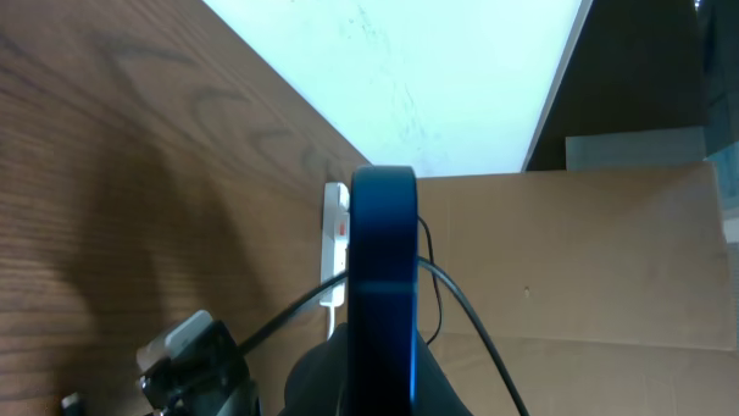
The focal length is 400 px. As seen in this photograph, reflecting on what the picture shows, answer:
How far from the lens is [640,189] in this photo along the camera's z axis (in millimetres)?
910

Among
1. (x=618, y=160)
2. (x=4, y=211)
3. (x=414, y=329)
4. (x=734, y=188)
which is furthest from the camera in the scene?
(x=734, y=188)

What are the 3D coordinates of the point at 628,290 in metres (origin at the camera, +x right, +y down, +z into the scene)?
(0.583, 0.186, 0.885)

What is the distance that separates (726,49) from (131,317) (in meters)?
3.620

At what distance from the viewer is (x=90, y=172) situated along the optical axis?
26.5 centimetres

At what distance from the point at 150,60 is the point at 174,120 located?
0.166 ft

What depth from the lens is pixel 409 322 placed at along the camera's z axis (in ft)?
0.220

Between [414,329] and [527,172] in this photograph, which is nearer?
[414,329]

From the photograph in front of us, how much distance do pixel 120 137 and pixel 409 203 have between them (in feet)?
0.960

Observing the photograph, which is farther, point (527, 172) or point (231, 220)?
point (527, 172)

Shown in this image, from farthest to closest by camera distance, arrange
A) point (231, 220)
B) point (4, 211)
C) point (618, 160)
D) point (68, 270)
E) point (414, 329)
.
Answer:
point (618, 160), point (231, 220), point (68, 270), point (4, 211), point (414, 329)

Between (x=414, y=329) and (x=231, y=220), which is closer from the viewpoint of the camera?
(x=414, y=329)

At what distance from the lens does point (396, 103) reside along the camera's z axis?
620 mm

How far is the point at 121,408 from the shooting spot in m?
0.285

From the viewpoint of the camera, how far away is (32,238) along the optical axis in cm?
23.0

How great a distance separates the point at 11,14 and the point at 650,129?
1.150 meters

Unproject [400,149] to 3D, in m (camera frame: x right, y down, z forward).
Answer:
(0.067, -0.126, 0.857)

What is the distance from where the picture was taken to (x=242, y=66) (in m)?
0.442

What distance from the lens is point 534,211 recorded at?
981mm

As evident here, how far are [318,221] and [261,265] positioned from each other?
184mm

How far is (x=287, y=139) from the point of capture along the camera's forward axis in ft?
1.801

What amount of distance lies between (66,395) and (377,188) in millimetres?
288

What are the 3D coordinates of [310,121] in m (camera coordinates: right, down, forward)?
(-0.093, -0.137, 0.625)
